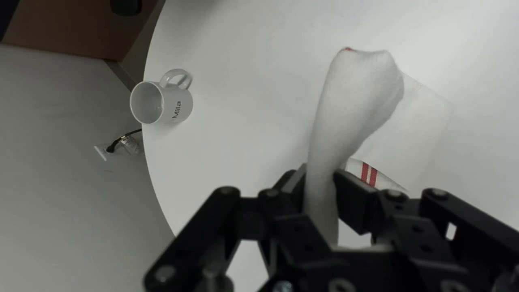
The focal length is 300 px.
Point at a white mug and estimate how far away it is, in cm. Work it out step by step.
Position in the image: (174, 101)
Edge pixels: (129, 98), (191, 95)
Size in pixels = √((191 − 129)² + (98 − 95)²) = 62 px
True size ≈ 12.1 cm
Distance = focal length × true size ÷ size in pixels = 300 × 12.1 ÷ 62 = 58.5 cm
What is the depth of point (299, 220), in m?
0.101
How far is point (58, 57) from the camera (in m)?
1.368
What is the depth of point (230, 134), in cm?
62.1
